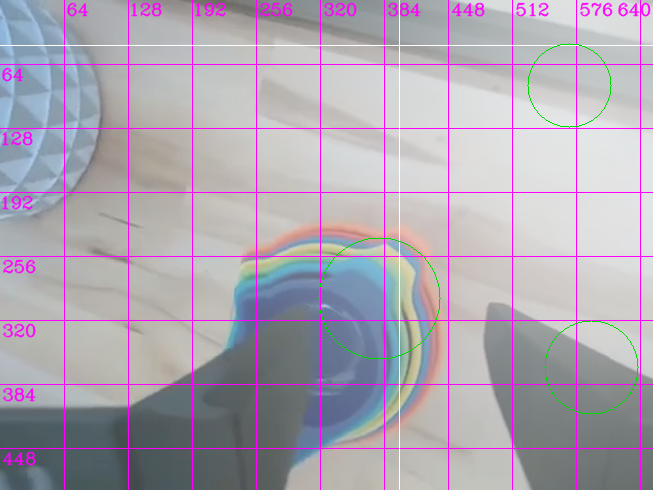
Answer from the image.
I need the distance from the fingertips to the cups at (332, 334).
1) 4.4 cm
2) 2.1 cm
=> 1
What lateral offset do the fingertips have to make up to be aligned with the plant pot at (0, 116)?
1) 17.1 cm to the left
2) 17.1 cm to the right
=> 1
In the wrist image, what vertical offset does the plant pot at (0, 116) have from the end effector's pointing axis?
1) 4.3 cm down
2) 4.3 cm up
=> 2
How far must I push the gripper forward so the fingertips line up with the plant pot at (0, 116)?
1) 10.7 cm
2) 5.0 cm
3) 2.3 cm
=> 1
